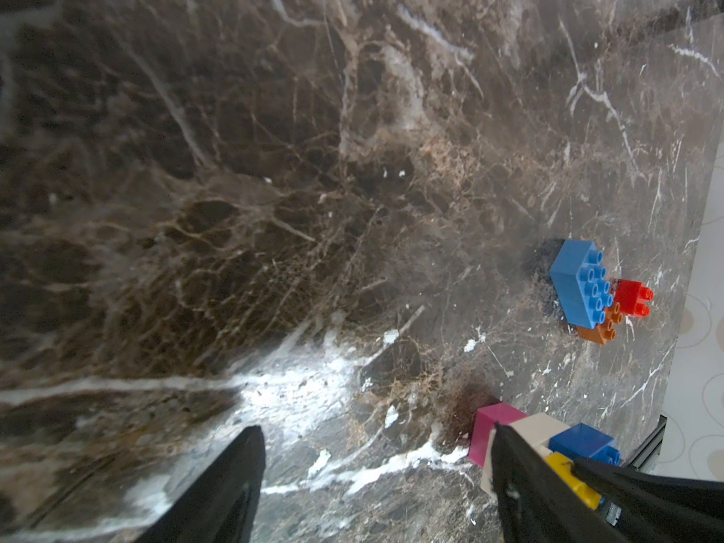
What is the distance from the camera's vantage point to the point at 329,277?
0.121 meters

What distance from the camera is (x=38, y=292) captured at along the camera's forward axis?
0.079 meters

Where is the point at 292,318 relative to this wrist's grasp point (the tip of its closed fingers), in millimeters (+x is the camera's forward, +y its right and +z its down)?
(20, -31, -34)

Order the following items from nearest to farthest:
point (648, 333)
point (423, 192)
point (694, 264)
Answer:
point (423, 192) < point (648, 333) < point (694, 264)

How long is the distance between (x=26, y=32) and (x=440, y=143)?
133 millimetres

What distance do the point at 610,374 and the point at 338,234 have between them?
15.18 inches

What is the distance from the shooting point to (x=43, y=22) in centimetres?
7.3

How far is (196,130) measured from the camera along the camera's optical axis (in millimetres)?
91

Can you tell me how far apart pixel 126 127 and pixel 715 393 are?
86.0 centimetres

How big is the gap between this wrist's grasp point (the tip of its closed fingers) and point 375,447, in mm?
62

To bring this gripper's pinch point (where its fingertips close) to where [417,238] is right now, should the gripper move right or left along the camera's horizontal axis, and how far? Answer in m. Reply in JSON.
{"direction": "right", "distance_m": 0.022}

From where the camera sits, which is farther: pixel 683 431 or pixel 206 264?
pixel 683 431

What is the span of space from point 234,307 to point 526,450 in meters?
0.096

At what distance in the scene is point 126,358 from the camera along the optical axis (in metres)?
0.090

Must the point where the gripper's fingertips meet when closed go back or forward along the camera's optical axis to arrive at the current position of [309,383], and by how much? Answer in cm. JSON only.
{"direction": "forward", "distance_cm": 2.8}

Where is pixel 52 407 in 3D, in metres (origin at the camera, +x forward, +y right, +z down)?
(0.083, -0.080, 0.033)

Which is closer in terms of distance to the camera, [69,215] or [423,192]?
[69,215]

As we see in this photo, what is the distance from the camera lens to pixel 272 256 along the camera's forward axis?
108 millimetres

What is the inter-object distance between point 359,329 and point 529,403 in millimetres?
181

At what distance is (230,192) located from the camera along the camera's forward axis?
0.322 feet

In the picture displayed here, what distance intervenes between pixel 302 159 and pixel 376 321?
0.231 feet

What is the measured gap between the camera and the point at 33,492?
3.29 inches

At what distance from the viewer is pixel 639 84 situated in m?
0.265

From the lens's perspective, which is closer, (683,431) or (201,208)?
(201,208)

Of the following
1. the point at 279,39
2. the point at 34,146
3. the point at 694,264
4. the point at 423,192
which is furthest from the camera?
the point at 694,264

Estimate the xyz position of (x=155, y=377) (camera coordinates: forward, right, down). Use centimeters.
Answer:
(9.4, -6.2, 3.0)

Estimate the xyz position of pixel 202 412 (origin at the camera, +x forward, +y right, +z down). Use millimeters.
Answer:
(103, -52, 43)
